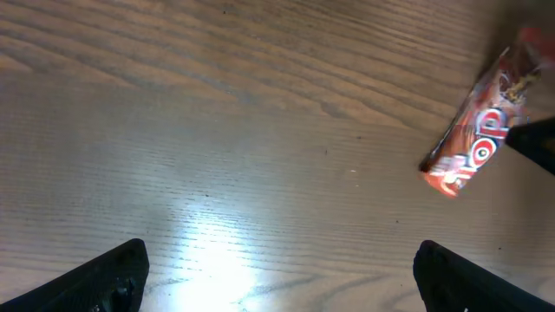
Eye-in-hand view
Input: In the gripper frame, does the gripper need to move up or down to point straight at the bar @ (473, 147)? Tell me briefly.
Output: The gripper should go down.
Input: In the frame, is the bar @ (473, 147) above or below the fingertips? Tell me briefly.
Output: In the frame, the bar @ (473, 147) is above the fingertips.
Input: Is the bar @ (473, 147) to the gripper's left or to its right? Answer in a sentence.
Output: From the hand's current position, the bar @ (473, 147) is to the right.
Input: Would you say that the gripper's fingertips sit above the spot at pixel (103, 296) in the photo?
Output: Yes.
